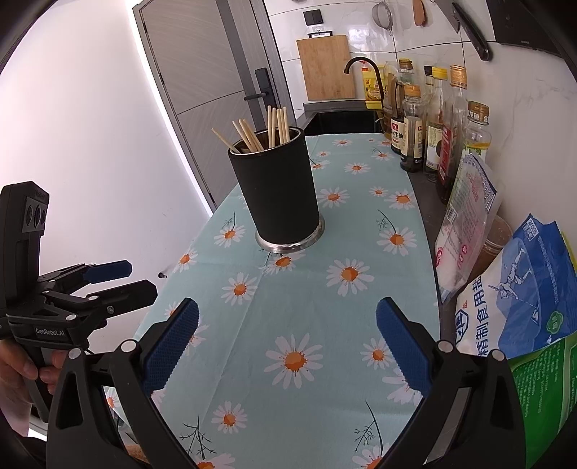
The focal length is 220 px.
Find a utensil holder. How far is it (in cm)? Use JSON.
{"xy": [275, 178], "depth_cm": 26.7}
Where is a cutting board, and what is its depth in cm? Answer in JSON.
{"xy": [325, 57], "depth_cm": 81.7}
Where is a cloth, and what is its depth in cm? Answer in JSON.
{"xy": [287, 375], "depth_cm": 20.8}
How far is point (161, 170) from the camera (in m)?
1.411
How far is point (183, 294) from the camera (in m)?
0.326
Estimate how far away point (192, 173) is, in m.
1.663
